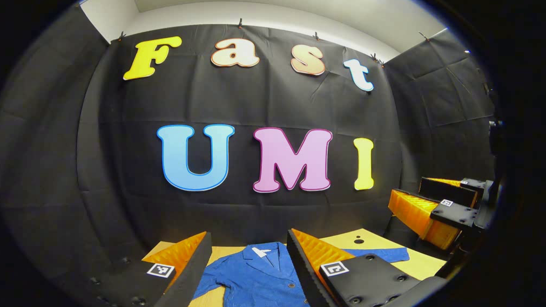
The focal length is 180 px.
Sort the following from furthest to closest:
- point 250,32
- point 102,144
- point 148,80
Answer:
point 250,32
point 148,80
point 102,144

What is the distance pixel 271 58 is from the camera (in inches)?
31.78

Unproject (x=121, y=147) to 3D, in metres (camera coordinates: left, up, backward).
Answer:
(0.694, 0.040, -0.572)

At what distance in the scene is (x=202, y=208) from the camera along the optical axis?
0.685 meters

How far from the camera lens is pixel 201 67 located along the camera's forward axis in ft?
2.299

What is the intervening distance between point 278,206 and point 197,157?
1.451 ft

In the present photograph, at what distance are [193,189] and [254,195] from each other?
0.267 meters

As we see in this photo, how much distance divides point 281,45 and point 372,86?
0.666m

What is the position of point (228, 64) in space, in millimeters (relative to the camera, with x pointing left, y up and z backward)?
(206, 511, -740)

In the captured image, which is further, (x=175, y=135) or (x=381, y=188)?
(x=381, y=188)

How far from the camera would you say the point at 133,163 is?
1.946 ft

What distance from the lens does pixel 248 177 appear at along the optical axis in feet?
2.426

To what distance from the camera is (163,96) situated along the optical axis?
2.101 ft

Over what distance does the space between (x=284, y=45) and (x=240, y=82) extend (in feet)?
1.413

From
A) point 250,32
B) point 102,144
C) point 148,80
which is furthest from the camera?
point 250,32

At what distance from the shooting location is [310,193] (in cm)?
78.8

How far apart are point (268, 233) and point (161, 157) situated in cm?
62.6

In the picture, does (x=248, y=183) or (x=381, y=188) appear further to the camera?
(x=381, y=188)

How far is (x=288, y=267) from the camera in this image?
496 millimetres

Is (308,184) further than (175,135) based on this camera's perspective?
Yes

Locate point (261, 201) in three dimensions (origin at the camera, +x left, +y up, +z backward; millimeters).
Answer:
(47, -243, -743)

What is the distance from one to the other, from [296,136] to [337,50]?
84.8 cm

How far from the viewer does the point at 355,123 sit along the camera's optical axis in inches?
34.56
